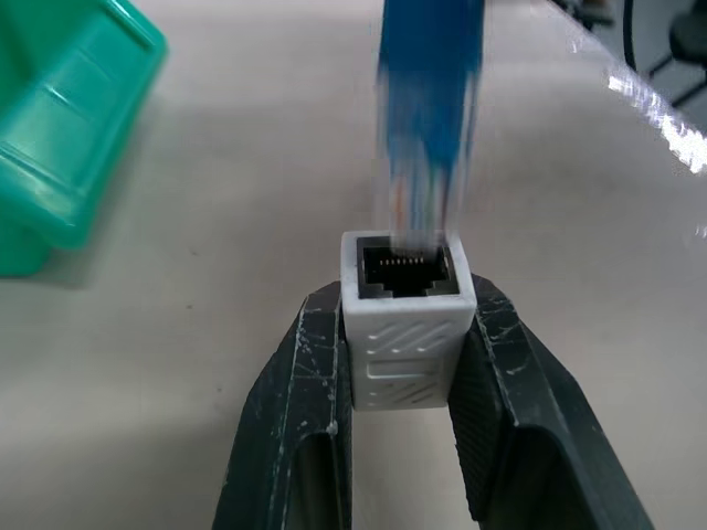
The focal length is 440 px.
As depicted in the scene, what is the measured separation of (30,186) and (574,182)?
181mm

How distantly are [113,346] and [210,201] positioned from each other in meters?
0.061

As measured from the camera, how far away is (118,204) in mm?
150

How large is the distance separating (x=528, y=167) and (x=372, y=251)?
0.126m

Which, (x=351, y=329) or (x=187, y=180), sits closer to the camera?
(x=351, y=329)

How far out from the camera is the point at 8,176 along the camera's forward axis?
10.5cm

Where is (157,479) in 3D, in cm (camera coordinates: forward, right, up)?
(9.3, -4.2, -4.6)

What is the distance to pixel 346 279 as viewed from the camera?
7.4cm

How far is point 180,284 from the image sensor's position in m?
0.129

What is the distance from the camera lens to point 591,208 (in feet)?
0.531

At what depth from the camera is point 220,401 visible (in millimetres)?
105

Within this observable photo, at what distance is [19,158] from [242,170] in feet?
0.236

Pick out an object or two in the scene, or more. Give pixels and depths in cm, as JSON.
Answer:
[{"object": "white coupler", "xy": [405, 332], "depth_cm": 7.2}]

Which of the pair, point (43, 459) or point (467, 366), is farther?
point (43, 459)

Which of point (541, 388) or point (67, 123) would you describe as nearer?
point (541, 388)

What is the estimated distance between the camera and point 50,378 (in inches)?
4.22

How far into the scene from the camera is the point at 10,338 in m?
0.114

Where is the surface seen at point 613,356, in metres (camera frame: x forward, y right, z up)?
(0.119, 0.071, -0.025)
